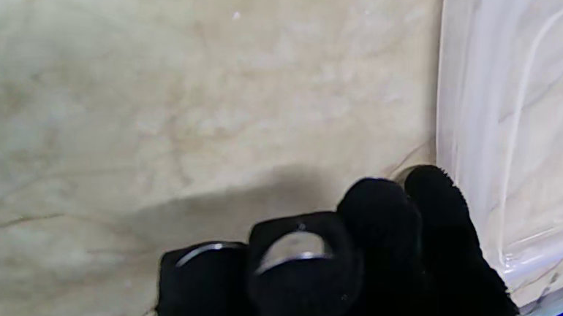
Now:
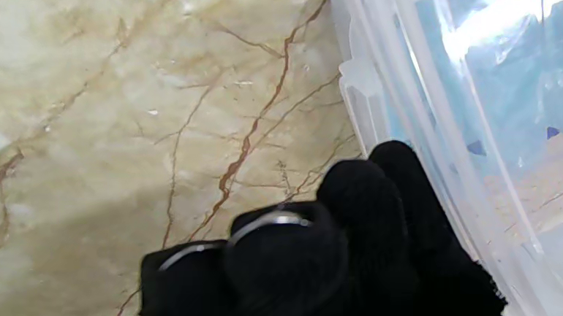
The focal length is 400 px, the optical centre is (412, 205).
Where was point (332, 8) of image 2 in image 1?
out of view
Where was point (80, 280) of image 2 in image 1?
out of view
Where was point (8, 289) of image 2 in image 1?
out of view
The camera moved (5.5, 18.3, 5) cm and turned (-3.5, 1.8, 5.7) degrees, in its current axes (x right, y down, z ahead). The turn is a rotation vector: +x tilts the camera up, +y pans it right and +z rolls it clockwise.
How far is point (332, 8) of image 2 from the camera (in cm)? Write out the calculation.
Match in image 1: out of view, so can't triangulate
Depth ≈ 20.0 cm
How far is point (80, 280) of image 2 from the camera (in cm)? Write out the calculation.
Match in image 1: out of view, so can't triangulate
Depth ≈ 22.4 cm
